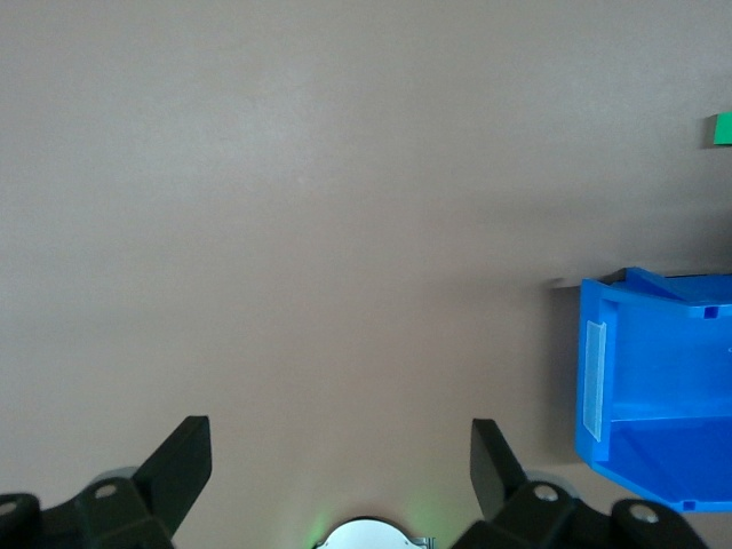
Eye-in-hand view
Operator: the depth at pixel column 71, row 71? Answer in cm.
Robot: Looking through the camera, pixel column 71, row 71 is about 55.3 centimeters away.
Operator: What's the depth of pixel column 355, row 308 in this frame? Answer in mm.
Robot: Pixel column 355, row 308 sits 606 millimeters from the camera.
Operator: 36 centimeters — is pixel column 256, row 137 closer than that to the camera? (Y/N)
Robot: N.
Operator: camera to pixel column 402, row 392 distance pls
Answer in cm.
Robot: The camera is separated from pixel column 402, row 392 by 63.3 centimeters.
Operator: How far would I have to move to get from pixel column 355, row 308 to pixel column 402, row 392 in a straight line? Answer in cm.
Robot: Taking depth into account, pixel column 355, row 308 and pixel column 402, row 392 are 14.2 centimeters apart.
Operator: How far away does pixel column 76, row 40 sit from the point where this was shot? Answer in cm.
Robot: From the viewpoint of this photo, pixel column 76, row 40 is 54.3 centimeters away.
